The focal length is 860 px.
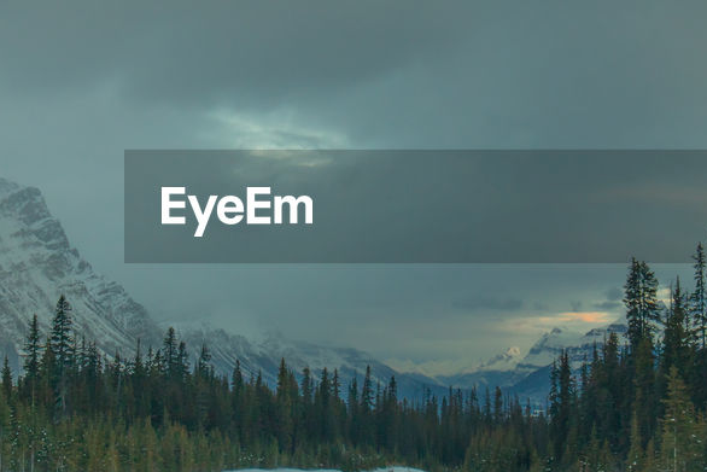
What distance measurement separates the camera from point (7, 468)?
57940 mm

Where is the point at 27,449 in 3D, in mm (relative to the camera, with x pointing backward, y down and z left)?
(-61111, 14921, 22884)

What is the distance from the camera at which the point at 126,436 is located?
78.6m

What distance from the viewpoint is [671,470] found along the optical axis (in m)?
43.5

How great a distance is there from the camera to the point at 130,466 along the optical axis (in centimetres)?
7519

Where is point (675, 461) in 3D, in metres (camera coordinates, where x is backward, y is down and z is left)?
(-43.79, 11.32, -16.20)

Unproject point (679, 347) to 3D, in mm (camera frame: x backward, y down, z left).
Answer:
(-67337, 8577, -25408)

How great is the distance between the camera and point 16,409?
65144mm

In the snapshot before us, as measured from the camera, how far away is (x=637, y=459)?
5142 cm

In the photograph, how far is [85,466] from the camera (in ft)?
222

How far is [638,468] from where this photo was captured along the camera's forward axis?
1909 inches

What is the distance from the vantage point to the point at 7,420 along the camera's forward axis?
5723 cm
